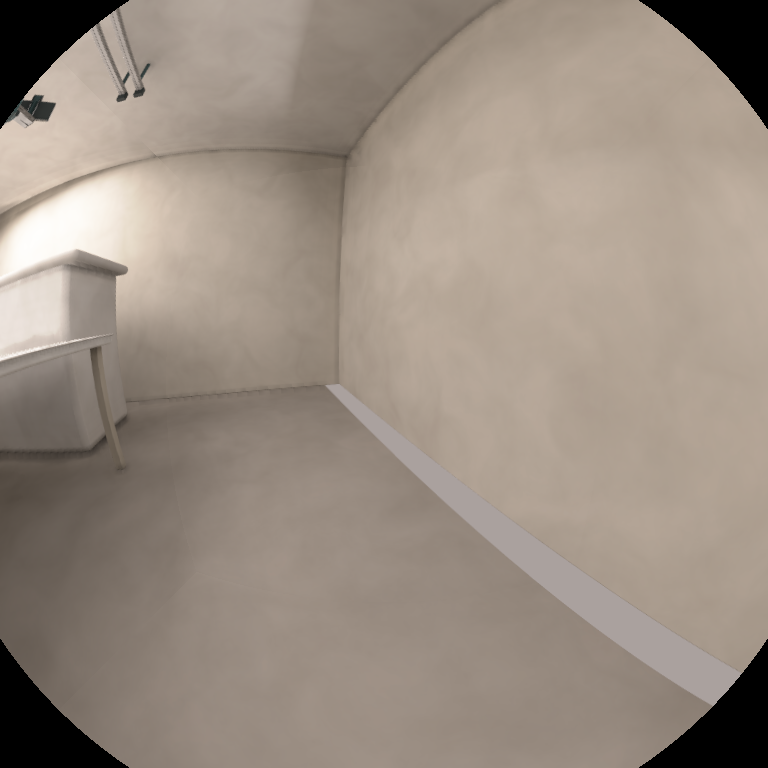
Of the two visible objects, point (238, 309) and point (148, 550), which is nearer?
point (148, 550)

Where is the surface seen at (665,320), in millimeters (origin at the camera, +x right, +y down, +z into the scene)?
(697, -157, 420)

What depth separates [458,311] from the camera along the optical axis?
117.9cm

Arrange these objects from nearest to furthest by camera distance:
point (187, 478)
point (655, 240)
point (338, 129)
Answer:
point (655, 240)
point (187, 478)
point (338, 129)

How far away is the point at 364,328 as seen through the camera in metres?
2.218

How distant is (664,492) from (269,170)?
357.4cm

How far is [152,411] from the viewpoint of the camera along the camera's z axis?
1.876 m

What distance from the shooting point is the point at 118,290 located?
5.720 feet

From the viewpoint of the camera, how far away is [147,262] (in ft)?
6.009

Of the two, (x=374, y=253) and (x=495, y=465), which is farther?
(x=374, y=253)

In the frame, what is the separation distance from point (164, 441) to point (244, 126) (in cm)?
275.5

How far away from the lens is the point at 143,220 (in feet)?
5.492

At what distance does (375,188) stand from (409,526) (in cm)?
225.8

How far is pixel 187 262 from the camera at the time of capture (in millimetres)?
2036

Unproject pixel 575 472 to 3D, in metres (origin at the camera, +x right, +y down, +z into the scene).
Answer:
(0.605, 0.280, 0.702)

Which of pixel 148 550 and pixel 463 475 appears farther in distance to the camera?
pixel 463 475

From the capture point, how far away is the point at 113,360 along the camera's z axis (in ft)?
4.836

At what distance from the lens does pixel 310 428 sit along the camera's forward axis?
6.013 feet

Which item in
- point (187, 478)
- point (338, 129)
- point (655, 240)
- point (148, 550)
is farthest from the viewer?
point (338, 129)

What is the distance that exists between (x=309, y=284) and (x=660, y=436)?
2.869 m

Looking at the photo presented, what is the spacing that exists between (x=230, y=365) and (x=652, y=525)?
10.200 ft

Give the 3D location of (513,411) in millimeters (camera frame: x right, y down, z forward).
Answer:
(477, 101, 945)

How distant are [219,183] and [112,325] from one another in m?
1.709
